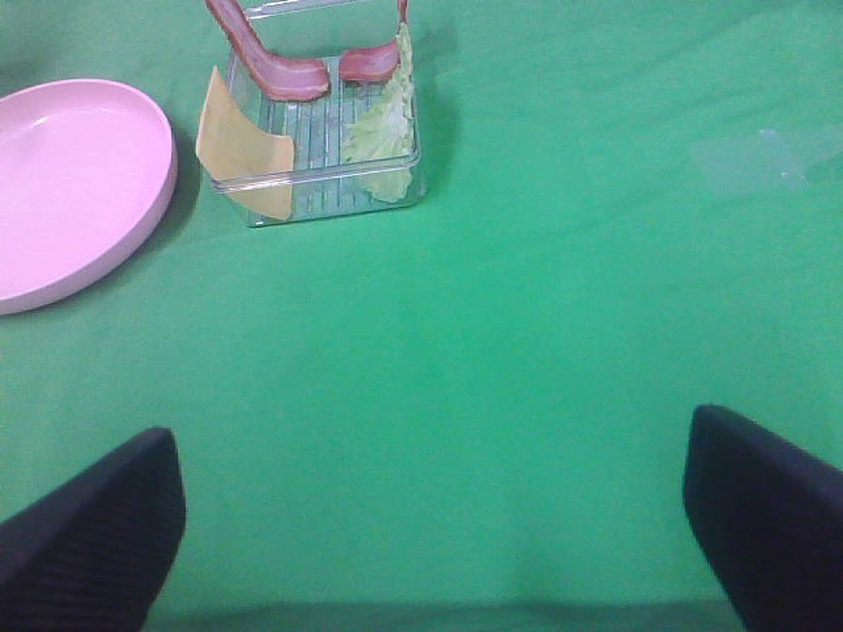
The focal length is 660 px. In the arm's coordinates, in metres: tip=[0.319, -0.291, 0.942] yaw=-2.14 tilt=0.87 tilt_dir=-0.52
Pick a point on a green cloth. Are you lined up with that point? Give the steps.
Green cloth: pixel (426, 402)
Going straight down, the gripper lands at: (439, 582)
Error right in the picture ~ -0.006 m
Error up in the picture ~ 0.090 m
Picture right, in the arm's axes = (cos(yaw), sin(yaw)) = (cos(-2.14), sin(-2.14)) = (-0.539, -0.842)
Picture up, in the arm's axes = (-sin(yaw), cos(yaw)) = (0.842, -0.539)
Move = error right * picture right + error up * picture up = -0.006 * (-0.539, -0.842) + 0.090 * (0.842, -0.539) = (0.079, -0.043) m
New position = tip + move = (0.319, -0.291) + (0.079, -0.043) = (0.398, -0.334) m
Length of the move = sqrt(0.079**2 + (-0.043)**2) = 0.090 m
Lined up (within 0.02 m)? 0.090 >= 0.02, so no
